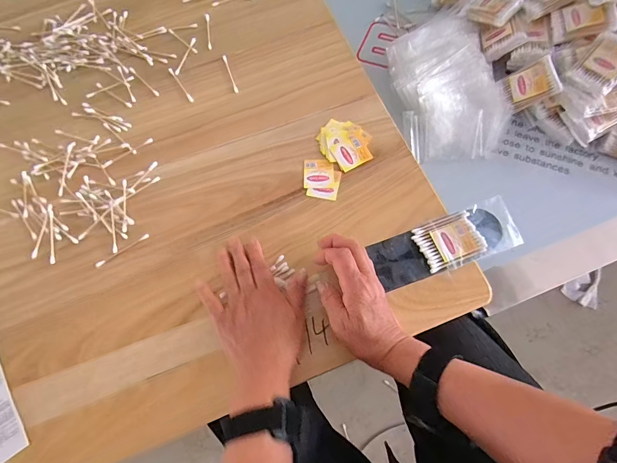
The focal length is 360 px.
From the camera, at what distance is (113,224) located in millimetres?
454

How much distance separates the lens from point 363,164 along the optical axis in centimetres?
47.3

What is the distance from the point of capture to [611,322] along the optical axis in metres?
0.879

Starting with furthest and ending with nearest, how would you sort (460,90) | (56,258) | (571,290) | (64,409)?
1. (571,290)
2. (460,90)
3. (56,258)
4. (64,409)

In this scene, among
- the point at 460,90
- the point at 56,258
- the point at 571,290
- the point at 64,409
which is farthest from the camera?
the point at 571,290

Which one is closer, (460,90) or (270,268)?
(270,268)

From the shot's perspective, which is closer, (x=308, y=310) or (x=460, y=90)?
(x=308, y=310)

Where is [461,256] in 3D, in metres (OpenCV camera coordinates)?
(0.181, 0.029, 0.421)

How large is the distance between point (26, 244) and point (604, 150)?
794 millimetres

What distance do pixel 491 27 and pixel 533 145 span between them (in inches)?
7.57

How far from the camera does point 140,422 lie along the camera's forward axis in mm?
377

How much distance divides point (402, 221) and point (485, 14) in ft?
1.195

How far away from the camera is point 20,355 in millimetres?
408

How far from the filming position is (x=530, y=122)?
53.3 cm

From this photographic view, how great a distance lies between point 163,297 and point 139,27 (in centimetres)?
43.5

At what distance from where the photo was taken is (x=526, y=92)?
50.8 centimetres

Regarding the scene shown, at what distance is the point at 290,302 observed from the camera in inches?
15.38

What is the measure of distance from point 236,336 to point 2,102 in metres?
0.507

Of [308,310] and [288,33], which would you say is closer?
[308,310]

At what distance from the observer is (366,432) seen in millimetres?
815

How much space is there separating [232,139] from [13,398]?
0.394m

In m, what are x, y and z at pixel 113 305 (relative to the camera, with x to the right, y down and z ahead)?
(-0.231, 0.088, 0.423)

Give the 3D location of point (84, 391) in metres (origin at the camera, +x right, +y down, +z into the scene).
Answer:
(-0.248, 0.177, 0.394)
